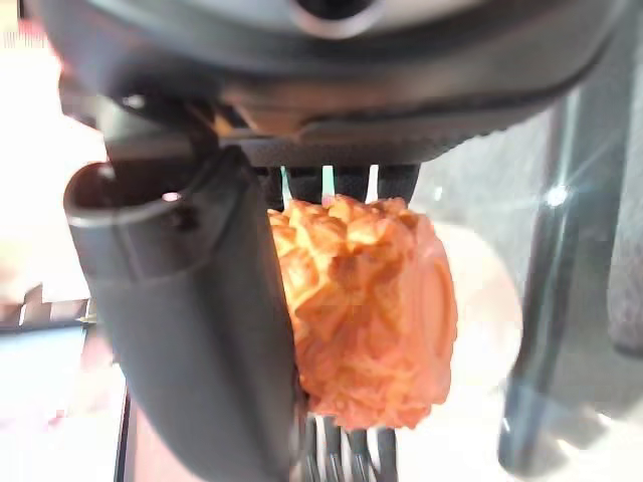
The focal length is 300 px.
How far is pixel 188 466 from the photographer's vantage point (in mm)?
68

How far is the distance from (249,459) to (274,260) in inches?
1.80

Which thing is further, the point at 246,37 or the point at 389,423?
the point at 389,423

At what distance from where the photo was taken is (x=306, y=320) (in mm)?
89

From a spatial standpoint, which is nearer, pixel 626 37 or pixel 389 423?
pixel 389 423

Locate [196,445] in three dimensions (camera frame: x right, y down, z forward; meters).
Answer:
(-0.026, 0.041, 0.063)

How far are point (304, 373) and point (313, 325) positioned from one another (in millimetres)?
14

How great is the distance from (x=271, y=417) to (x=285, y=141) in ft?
0.20

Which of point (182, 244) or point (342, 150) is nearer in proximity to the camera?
point (182, 244)

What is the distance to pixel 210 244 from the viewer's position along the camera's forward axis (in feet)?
0.16

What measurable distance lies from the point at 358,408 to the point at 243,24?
98 mm

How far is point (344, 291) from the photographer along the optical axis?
8.9 centimetres

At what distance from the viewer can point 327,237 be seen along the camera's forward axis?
96 millimetres

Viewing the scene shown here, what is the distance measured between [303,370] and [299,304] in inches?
0.76

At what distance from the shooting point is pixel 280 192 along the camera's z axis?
120 millimetres

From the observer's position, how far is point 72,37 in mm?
38

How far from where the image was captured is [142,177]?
48 millimetres

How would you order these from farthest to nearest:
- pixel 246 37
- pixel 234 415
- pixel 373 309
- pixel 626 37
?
pixel 626 37 → pixel 373 309 → pixel 234 415 → pixel 246 37

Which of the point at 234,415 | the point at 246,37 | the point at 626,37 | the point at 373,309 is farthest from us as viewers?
the point at 626,37

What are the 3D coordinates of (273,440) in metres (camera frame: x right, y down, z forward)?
(-0.011, 0.044, 0.070)

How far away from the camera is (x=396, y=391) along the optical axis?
9.3cm

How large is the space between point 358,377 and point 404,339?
0.058 ft

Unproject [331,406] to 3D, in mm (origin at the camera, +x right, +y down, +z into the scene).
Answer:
(3, 48, 93)
